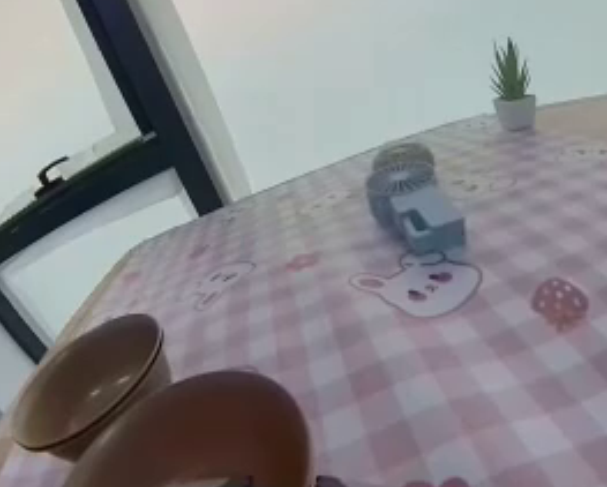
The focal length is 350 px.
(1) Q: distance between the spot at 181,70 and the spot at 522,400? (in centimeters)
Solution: around 97cm
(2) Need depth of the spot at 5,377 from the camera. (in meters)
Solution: around 0.89m
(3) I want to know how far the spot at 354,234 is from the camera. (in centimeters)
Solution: around 34cm
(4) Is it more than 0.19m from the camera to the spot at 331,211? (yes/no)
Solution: yes
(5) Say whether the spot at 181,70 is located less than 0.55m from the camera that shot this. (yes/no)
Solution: no
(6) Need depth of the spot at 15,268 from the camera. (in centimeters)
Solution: around 98cm
